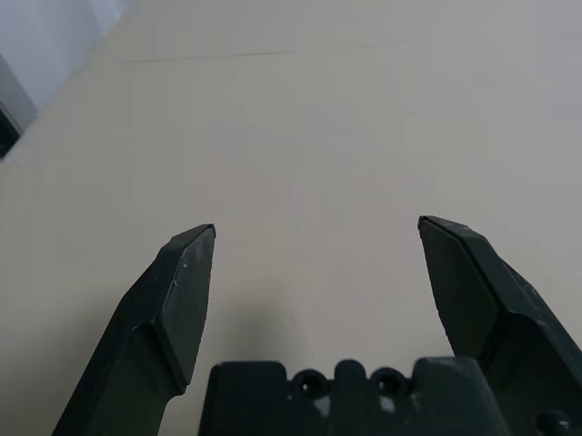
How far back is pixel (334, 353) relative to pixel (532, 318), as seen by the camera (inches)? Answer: 3.8
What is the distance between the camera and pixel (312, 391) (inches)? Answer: 2.5
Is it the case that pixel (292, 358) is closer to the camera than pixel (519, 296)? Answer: Nope
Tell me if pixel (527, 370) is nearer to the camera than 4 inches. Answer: Yep
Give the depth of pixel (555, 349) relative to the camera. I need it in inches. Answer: 2.6
